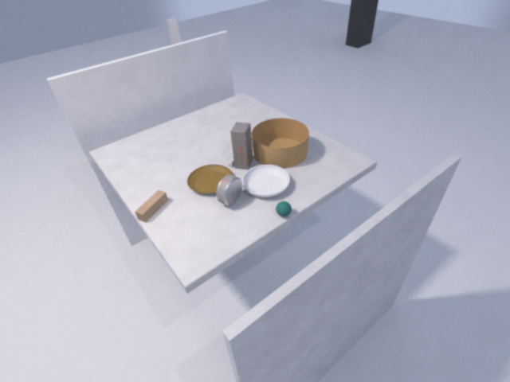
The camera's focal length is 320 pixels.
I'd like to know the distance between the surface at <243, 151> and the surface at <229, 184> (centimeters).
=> 17.0 centimetres
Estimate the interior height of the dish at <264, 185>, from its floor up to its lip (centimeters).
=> 2.2 centimetres
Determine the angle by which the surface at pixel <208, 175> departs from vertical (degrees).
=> 89°
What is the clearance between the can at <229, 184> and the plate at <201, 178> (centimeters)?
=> 1.8 centimetres
